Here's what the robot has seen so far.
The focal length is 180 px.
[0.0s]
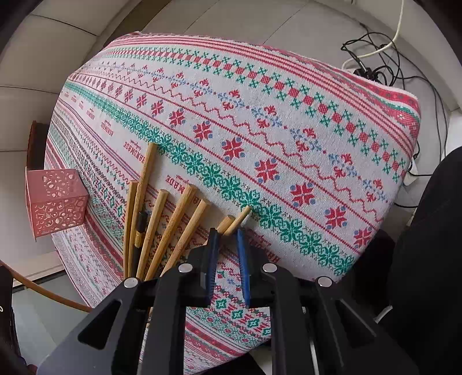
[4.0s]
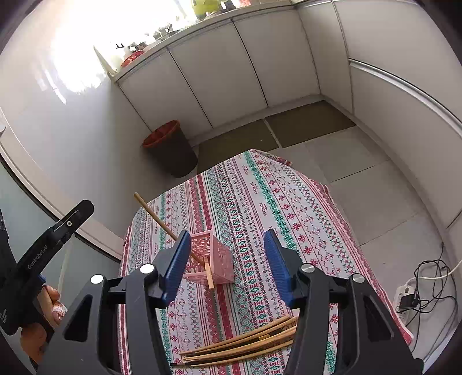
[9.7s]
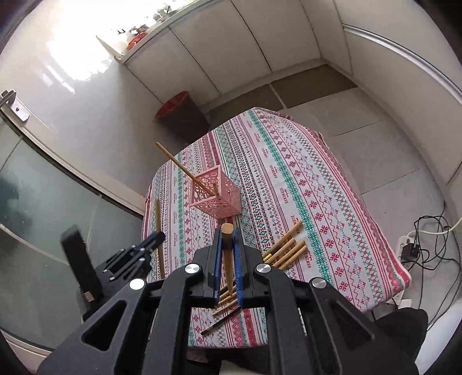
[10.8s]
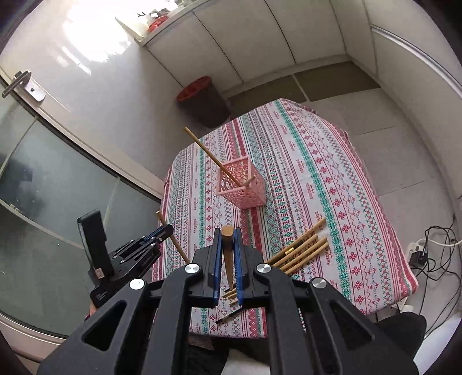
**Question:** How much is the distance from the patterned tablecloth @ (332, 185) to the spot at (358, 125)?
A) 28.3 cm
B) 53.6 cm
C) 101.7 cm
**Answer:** B

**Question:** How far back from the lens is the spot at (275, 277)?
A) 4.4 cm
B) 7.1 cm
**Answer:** B

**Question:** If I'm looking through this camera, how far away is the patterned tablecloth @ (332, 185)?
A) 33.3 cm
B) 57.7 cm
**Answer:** A

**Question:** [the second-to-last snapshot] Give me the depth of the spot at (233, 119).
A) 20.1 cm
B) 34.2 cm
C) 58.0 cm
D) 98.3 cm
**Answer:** C

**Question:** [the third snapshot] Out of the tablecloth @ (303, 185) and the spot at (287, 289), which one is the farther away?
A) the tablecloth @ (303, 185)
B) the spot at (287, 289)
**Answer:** A

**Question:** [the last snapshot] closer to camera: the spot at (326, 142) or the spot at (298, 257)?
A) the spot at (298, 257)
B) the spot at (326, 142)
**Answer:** A

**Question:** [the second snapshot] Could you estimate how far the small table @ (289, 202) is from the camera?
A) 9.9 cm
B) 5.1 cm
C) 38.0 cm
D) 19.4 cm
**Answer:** C

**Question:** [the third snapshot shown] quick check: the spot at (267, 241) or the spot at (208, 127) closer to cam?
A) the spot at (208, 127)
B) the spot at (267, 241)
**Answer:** B

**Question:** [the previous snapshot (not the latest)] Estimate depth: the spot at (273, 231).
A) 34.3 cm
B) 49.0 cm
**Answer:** A

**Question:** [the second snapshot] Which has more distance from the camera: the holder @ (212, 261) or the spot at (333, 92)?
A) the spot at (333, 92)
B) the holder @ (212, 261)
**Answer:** A

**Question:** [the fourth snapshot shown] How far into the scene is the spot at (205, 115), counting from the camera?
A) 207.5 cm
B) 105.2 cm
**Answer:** B

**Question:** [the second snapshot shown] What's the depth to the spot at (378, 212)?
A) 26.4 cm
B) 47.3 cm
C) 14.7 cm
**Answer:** B

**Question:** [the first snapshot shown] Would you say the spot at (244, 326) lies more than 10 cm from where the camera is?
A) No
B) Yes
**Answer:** B

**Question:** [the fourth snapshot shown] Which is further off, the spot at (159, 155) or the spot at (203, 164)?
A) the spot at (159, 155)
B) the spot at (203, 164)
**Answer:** A

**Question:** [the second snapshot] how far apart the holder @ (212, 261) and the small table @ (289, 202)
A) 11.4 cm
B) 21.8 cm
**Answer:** B

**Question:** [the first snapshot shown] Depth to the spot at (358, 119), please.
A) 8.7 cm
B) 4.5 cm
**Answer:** A

